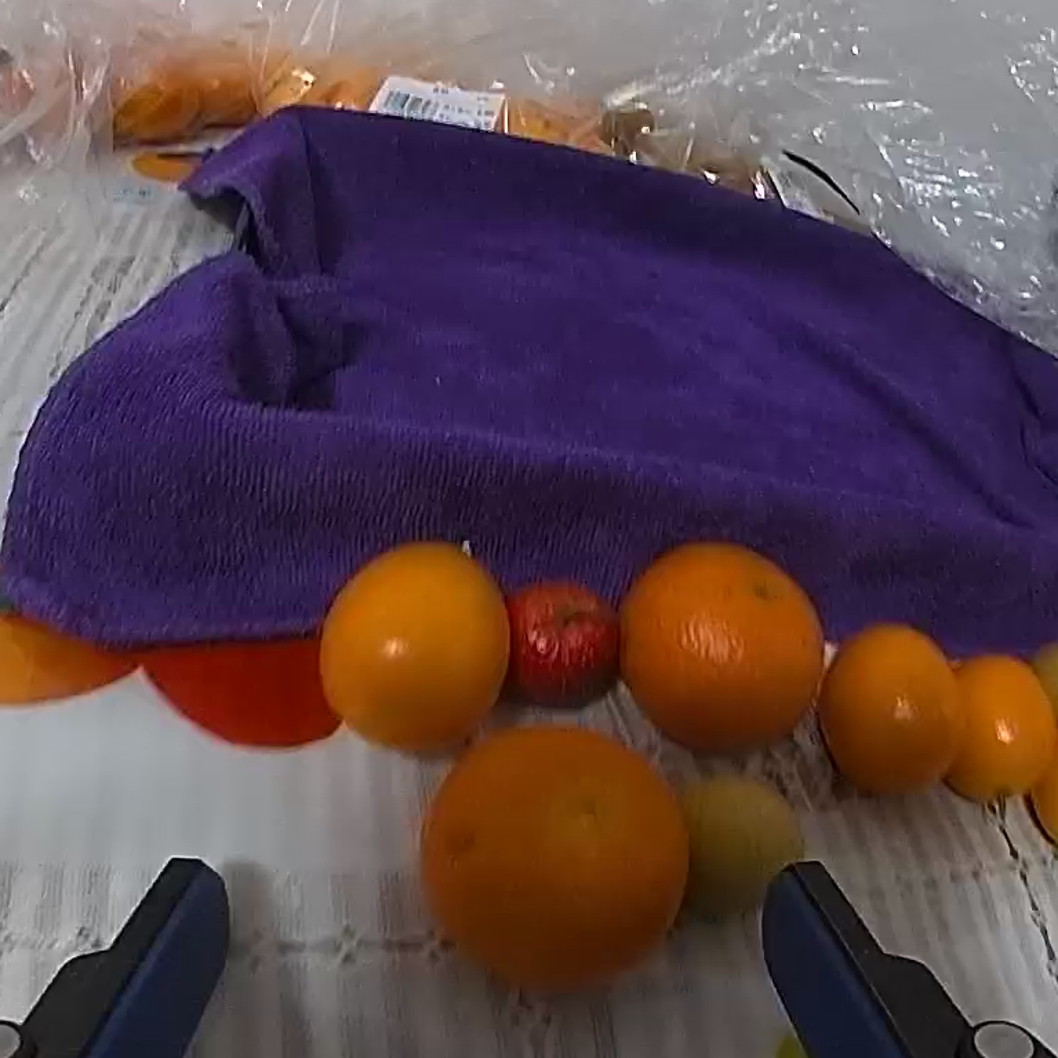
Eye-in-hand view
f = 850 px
**Question:** What would you say the width of the big orange is?
**Answer:** Roughly 39 millimetres.

**Question:** Which one's further back, the big orange or the dull yellow-green fruit located at (740, 844)?
**Answer:** The dull yellow-green fruit.

**Question:** Please identify which of the purple towel and the small red fruit located at (563, 644) is nearest the camera.
**Answer:** The small red fruit.

